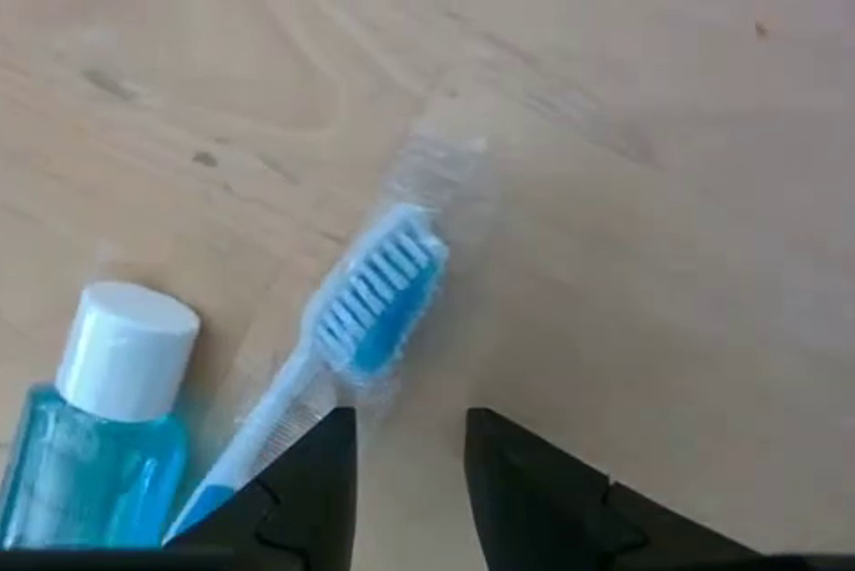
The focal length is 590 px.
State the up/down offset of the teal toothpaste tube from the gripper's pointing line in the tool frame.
Down by 0.6 cm.
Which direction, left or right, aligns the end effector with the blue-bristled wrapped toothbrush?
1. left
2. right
1. left
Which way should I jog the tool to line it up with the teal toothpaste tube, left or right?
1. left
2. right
1. left
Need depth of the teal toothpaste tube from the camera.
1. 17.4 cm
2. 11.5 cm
2. 11.5 cm
